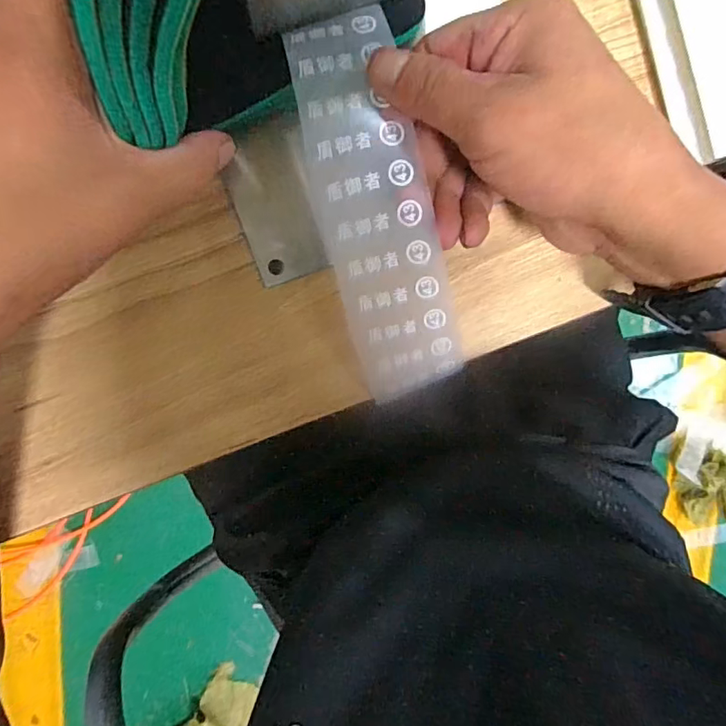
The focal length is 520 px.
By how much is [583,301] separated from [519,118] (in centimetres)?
11.6

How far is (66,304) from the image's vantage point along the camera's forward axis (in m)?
0.229

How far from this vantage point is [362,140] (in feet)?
0.672

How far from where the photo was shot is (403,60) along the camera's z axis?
0.630ft

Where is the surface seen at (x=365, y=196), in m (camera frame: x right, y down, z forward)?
(0.001, -0.067, 0.208)

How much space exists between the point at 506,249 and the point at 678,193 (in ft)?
0.293

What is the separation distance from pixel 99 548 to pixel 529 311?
1.127m

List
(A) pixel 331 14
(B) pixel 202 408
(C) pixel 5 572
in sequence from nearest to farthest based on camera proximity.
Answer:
(A) pixel 331 14, (B) pixel 202 408, (C) pixel 5 572

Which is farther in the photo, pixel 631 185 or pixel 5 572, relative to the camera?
pixel 5 572

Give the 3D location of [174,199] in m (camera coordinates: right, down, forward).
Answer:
(-0.070, -0.060, 0.189)

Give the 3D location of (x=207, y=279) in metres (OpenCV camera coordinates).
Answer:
(-0.072, -0.039, 0.238)

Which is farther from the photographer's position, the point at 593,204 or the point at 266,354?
the point at 266,354

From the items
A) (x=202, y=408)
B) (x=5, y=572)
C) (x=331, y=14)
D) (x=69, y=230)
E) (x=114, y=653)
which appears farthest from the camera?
(x=5, y=572)

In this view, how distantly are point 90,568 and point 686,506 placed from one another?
129.0 cm

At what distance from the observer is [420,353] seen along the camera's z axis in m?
0.241

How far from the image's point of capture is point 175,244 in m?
0.231

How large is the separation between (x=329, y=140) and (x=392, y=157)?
2.6 cm

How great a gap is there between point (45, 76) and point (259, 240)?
0.106 metres

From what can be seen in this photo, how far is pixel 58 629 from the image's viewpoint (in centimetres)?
111.1

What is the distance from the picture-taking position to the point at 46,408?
9.36 inches

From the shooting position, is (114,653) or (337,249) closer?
(337,249)

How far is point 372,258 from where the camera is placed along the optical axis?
21.8cm

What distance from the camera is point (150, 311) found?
9.29 inches
